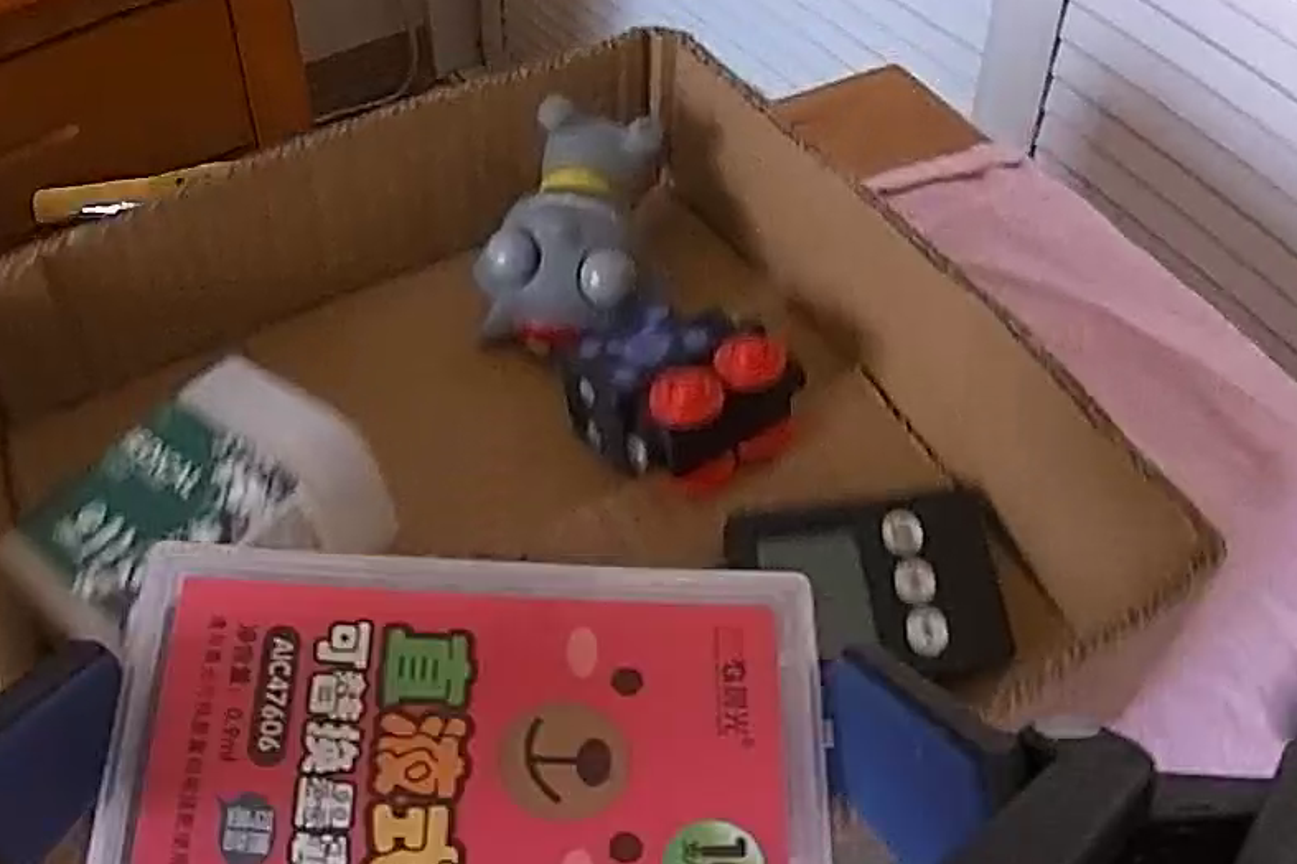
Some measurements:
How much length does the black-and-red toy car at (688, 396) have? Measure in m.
0.064 m
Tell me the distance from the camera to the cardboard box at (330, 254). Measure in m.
0.388 m
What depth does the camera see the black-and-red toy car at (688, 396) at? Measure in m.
0.309 m
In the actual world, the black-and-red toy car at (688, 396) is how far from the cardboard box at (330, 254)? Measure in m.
0.134 m
